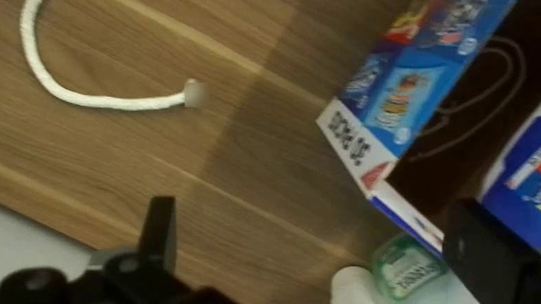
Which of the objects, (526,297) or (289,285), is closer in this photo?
(526,297)

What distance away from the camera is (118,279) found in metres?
0.107

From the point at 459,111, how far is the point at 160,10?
36.7 centimetres

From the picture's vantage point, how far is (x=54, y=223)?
66.5 centimetres

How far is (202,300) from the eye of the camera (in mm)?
94

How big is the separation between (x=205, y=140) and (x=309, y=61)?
158mm

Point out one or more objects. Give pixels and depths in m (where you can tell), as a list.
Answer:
- rope (28,28)
- blue box (415,59): 0.460 m
- tabletop (221,18): 0.579 m

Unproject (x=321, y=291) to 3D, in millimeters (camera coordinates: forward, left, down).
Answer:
(709, -68, 192)

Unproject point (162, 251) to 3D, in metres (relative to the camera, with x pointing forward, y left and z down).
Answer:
(0.125, 0.027, 0.025)

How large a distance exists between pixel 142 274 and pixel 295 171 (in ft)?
1.770

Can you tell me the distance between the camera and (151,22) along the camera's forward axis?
0.578 metres

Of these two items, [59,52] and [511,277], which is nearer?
[511,277]

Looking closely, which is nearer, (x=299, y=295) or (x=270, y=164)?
(x=270, y=164)

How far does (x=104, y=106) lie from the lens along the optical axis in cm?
60.6

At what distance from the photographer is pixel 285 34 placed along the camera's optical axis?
23.15 inches

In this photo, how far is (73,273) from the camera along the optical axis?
642 millimetres

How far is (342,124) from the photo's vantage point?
53.5 cm

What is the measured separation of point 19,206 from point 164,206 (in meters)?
0.594
